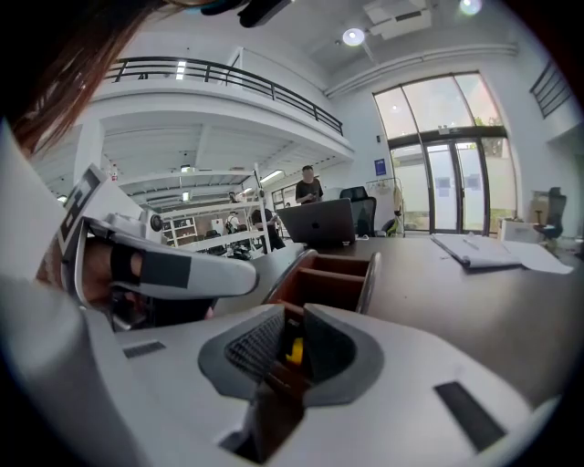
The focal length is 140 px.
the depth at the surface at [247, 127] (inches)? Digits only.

63.9

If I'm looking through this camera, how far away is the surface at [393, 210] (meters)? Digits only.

3.062

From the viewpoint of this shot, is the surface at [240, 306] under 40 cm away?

yes

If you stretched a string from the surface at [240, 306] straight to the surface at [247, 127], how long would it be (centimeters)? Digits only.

220.8

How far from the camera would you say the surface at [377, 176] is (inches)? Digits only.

123.7

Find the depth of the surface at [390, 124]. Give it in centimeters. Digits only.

264.9

